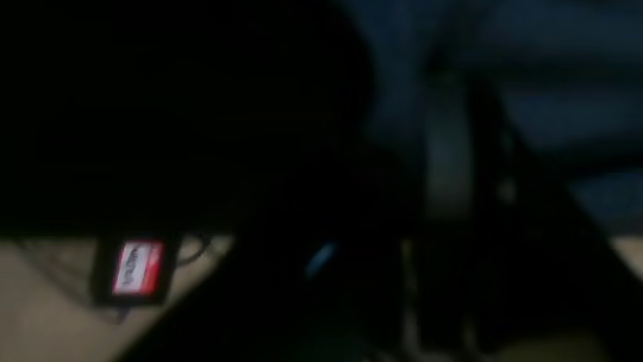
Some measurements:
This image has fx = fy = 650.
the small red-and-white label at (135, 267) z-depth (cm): 92.4
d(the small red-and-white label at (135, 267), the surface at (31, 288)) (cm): 14.9
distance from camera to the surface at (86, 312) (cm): 100.2
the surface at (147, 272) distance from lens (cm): 93.5
